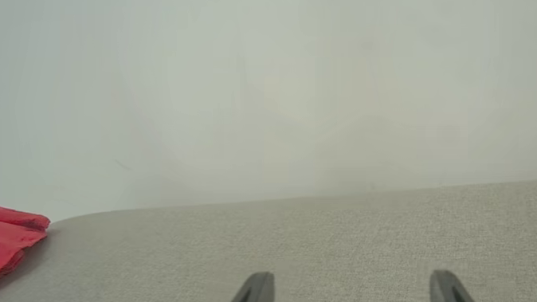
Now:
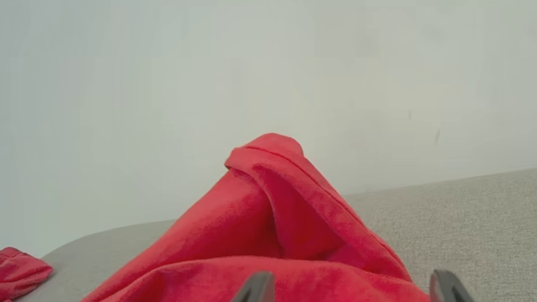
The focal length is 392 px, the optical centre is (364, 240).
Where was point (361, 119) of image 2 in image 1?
[370, 113]
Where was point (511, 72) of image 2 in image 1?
[536, 71]
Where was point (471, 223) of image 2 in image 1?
[486, 239]
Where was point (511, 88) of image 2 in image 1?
[536, 90]
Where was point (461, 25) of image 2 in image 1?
[487, 16]
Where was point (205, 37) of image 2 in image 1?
[209, 14]
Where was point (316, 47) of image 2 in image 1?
[327, 31]
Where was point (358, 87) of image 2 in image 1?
[369, 77]
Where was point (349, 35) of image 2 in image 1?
[363, 20]
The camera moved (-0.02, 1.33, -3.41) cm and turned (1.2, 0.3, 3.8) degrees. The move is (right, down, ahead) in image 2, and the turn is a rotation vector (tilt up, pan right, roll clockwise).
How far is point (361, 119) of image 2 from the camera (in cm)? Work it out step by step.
In image 1: (370, 113)
Lens distortion: small
With the camera's turn undone = (370, 113) rotated by (-1.2, -0.3, -3.8) degrees = (360, 122)
Shift in y = 122 - 119 = 3 px, too small to triangulate
Depth by eye ≈ 54.1 cm
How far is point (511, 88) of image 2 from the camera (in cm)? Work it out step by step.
In image 1: (536, 90)
Lens distortion: small
With the camera's turn undone = (536, 90) rotated by (-1.2, -0.3, -3.8) degrees = (522, 89)
Shift in x = 522 - 511 = 11 px
Pixels from centre = 522 - 364 = 158 px
Depth = (focal length * move right - pixels from centre * move ahead) / shift = (392 * (-0.02) - 158 * (-3.41)) / 11 = (-7.84 - (-538.78)) / 11 = 530.94 / 11 = 48.3 cm
